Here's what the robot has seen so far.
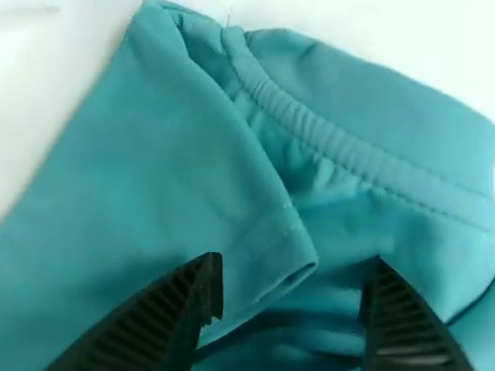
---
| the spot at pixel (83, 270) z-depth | 16.3 cm |
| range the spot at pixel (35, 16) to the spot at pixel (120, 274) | 10.9 cm |
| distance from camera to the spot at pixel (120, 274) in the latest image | 16.1 cm |
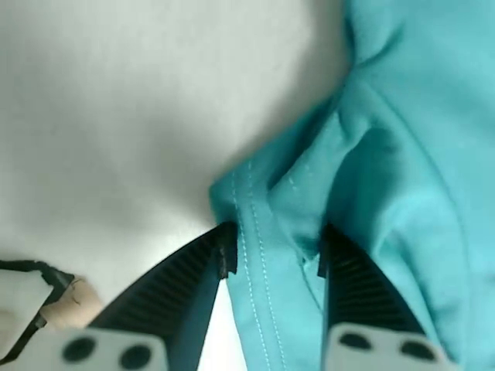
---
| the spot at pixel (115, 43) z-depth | 9.4 cm |
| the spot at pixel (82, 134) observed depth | 10.4 cm |
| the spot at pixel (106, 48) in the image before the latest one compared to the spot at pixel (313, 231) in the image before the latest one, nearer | the spot at pixel (313, 231) in the image before the latest one |
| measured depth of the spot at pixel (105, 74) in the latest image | 9.7 cm |
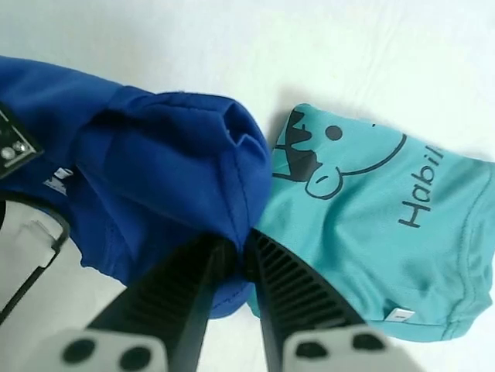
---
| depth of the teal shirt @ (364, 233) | 23.1 cm |
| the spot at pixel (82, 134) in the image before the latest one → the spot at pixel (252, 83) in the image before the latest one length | 5.3 cm |
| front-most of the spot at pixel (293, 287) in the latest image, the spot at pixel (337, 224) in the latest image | the spot at pixel (293, 287) in the latest image |
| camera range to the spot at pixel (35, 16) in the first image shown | 18.2 cm |
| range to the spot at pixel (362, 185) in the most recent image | 23.3 cm |
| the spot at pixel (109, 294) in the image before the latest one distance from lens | 13.3 cm |
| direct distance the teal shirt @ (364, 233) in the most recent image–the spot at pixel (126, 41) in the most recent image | 20.2 cm |
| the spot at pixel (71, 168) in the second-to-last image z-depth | 10.9 cm |
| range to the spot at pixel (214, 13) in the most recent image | 23.5 cm |
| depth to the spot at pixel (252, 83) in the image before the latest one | 10.0 cm |
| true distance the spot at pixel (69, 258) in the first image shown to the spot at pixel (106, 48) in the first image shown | 8.3 cm |
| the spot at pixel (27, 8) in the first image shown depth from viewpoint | 18.2 cm |
